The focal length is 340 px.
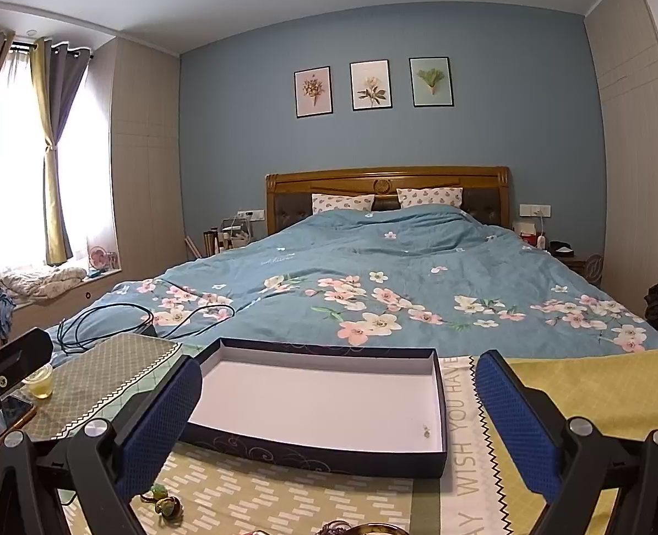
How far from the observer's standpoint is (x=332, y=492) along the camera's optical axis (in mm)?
229

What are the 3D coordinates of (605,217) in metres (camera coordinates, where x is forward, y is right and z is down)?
(1.925, 2.113, -0.378)

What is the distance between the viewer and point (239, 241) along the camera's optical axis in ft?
8.72

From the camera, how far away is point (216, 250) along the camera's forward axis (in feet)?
8.41

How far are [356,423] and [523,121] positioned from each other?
247.5 cm

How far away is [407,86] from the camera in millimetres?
2169

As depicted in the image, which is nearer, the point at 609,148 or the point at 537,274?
the point at 537,274

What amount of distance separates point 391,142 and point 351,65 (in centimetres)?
69.4

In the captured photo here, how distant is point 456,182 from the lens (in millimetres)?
2152

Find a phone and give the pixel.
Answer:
(7, 419)

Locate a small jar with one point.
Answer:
(38, 381)

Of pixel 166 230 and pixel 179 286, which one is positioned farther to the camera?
pixel 166 230

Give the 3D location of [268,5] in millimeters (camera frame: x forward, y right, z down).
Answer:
(1985, -472, -1998)

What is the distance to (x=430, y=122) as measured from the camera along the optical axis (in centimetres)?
218.9

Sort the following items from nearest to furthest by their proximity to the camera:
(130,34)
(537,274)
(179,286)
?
(537,274) → (179,286) → (130,34)

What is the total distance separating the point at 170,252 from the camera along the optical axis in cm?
280.1

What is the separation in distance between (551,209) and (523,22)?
149.6cm

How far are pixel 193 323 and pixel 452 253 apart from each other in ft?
3.66

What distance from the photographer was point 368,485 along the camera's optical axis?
0.766 ft
